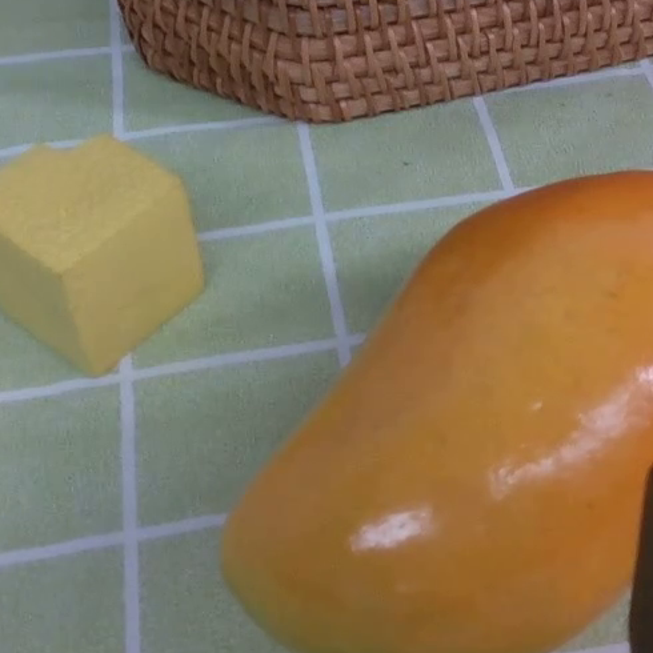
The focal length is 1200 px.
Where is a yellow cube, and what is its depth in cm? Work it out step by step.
Pixel: (76, 216)
Edges: (16, 157), (159, 326)
Size in the image = sqrt((159 - 16)**2 + (326 - 157)**2) = 221 px
Real size ~ 4.9 cm
Depth = focal length * real size / size in the image = 1200 * 4.9 / 221 = 26.6 cm
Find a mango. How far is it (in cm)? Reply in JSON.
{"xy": [573, 343], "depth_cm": 20.3}
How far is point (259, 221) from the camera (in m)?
0.303
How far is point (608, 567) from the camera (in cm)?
19.6
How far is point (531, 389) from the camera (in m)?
0.197
